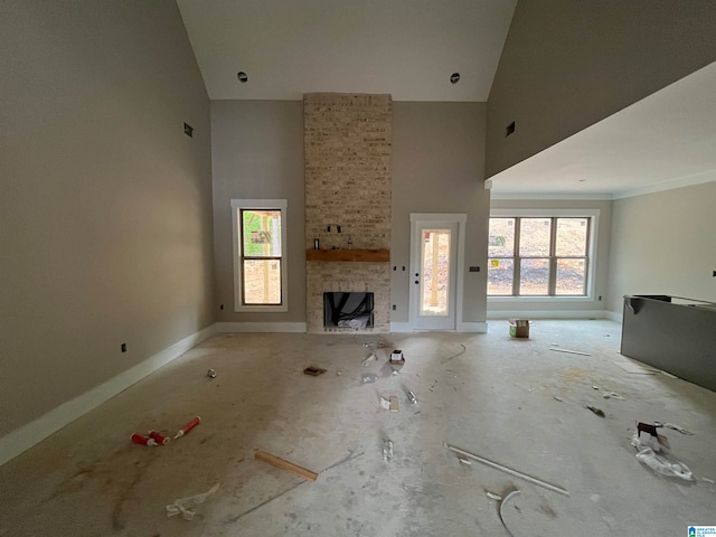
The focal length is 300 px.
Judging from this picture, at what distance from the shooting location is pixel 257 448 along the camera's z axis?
7.56 feet

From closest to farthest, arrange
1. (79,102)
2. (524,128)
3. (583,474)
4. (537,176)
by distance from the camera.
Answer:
1. (583,474)
2. (79,102)
3. (524,128)
4. (537,176)

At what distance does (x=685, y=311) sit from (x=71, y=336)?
654cm

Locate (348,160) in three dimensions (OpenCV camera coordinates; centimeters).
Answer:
(-17, -192, 527)

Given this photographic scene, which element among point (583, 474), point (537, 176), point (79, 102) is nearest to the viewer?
point (583, 474)

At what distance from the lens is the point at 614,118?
258 centimetres

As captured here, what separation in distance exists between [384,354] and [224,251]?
3409mm

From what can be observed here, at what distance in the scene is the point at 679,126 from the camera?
2.75 meters

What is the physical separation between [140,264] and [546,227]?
297 inches

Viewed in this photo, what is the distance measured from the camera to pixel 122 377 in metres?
3.23

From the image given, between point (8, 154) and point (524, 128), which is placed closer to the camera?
point (8, 154)

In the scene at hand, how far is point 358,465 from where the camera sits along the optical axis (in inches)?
83.4

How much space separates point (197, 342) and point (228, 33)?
15.8 feet

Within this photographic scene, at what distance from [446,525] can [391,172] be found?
4.84 m

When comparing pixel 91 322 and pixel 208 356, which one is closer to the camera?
pixel 91 322

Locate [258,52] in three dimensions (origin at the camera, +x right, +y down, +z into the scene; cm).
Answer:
(-156, -342, 467)

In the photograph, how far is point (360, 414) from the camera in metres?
2.79

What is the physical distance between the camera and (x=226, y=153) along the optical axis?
209 inches

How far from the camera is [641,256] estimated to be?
586 centimetres

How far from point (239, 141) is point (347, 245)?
8.79ft

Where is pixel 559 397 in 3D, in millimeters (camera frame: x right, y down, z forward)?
(2140, 1370, 3135)

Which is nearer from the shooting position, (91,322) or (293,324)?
(91,322)

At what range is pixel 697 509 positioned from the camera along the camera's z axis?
1.78 metres
